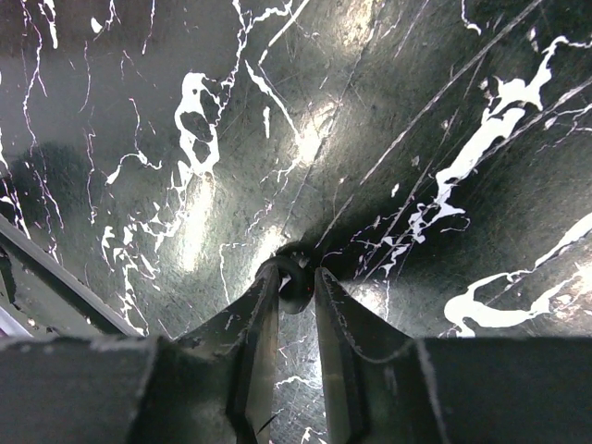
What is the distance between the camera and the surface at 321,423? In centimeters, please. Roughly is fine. 20 centimeters
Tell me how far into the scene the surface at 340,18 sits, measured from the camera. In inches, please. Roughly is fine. 4 inches
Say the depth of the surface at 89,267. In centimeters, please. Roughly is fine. 26 centimeters
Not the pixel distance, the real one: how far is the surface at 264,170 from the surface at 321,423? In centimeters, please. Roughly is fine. 15 centimeters
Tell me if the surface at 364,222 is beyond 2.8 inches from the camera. yes
